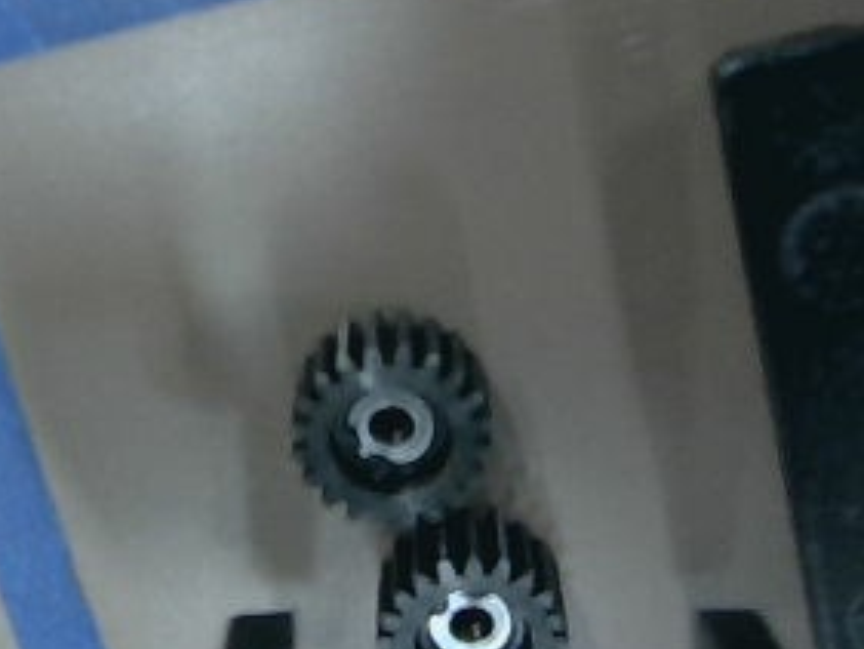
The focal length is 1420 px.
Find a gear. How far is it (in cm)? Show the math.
Location: (475, 607)
Opposite edges: (379, 613), (564, 613)
Apparent size = 564 − 379 = 185 px
Physical size ≈ 2.1 cm
Depth = focal length × physical size ÷ apparent size = 1420 × 2.1 ÷ 185 = 16.1 cm
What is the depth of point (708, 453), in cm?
16.4
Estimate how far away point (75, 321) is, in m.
0.159
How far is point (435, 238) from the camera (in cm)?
15.6
